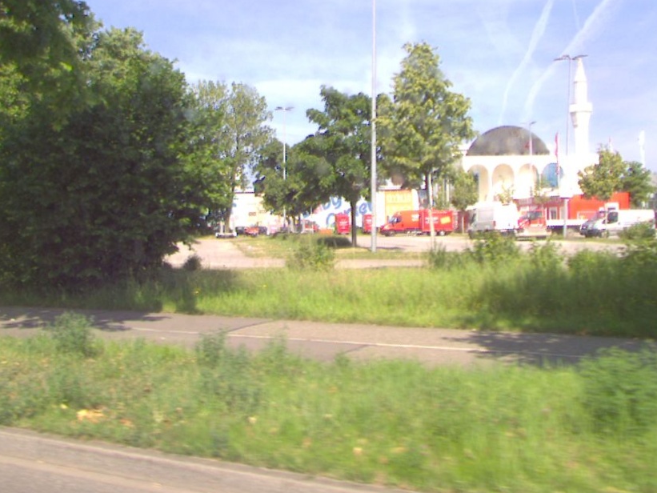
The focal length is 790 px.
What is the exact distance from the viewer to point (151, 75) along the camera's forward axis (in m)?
18.1

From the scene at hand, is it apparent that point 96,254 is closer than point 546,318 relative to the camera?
No

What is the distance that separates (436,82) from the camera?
71.9 ft

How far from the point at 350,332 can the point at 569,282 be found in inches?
158

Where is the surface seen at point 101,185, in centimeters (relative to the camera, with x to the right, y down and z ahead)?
(-480, -124, 1614)

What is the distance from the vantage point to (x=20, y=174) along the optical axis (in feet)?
56.6

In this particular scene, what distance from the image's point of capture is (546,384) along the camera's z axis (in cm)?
712

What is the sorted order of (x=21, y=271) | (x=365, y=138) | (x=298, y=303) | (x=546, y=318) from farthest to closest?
(x=365, y=138) > (x=21, y=271) > (x=298, y=303) > (x=546, y=318)

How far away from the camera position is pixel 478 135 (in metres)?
22.8

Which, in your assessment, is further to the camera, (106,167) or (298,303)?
(106,167)

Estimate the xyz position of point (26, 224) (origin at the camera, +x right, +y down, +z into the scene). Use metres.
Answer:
(-7.27, -0.50, 18.26)

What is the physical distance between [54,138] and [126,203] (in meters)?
2.17

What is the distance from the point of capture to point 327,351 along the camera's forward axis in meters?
10.3

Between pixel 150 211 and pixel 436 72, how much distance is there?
30.9 feet

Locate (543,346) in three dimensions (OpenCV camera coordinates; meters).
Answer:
(2.73, 1.24, 10.41)

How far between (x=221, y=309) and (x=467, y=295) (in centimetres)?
444

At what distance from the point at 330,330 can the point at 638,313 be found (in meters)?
4.56

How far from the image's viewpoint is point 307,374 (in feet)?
26.8

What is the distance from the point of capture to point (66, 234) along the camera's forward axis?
56.3 ft

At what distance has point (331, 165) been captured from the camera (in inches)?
1485

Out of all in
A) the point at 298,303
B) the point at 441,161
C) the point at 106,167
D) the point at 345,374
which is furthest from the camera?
the point at 441,161

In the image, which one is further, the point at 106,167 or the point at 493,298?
the point at 106,167

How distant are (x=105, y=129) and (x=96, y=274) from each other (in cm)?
295
